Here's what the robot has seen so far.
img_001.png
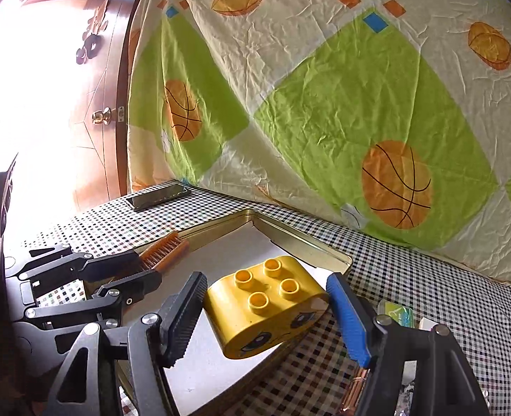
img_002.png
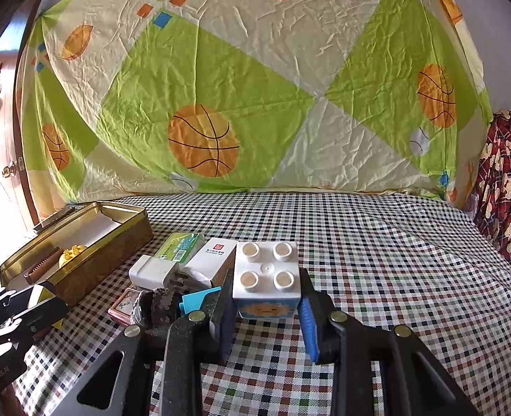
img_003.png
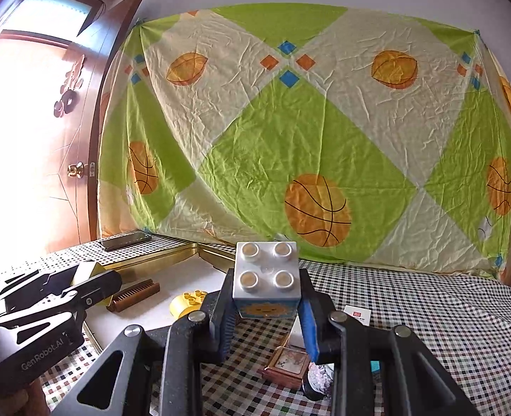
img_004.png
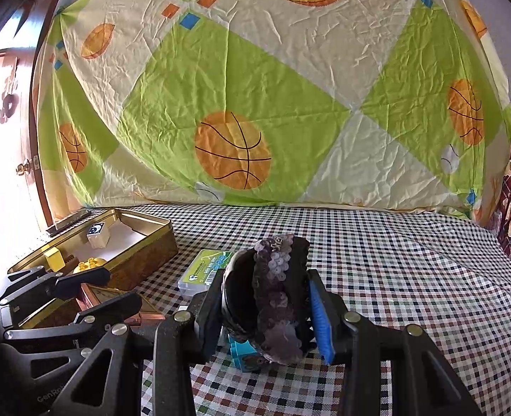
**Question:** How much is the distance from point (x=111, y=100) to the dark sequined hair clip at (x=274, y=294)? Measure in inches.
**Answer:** 22.4 inches

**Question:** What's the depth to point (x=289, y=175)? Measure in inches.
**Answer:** 16.5 inches

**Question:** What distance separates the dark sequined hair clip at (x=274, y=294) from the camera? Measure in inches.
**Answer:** 3.8 inches

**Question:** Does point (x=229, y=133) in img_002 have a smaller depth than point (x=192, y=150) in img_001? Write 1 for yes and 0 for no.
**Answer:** 1

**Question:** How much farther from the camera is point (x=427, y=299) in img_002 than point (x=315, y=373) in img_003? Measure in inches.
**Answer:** 1.1 inches

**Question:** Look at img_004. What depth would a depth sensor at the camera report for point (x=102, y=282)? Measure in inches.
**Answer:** 5.7 inches

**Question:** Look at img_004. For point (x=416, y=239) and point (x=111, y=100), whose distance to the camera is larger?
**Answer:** point (x=111, y=100)

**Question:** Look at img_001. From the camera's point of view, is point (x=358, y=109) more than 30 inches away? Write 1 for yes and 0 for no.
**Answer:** 0

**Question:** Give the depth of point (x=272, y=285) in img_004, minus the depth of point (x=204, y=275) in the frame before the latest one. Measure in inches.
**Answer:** -11.4 inches

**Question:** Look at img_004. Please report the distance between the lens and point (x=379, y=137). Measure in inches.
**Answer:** 14.1 inches

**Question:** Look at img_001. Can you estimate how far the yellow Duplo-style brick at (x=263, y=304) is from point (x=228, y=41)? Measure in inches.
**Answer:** 19.9 inches

